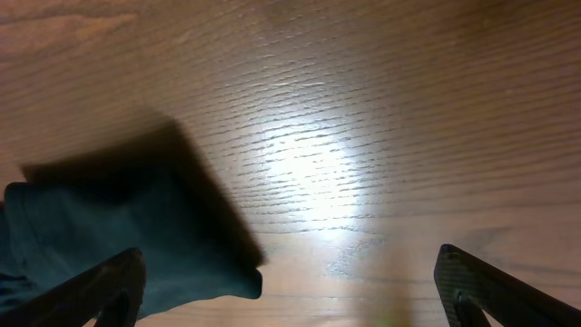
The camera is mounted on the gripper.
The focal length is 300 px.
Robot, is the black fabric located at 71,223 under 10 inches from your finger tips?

yep

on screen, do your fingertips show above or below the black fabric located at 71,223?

below

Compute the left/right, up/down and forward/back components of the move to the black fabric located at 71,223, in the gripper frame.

left by 5.3 inches, then down by 1.5 inches, then forward by 3.0 inches

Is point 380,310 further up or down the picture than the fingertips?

down

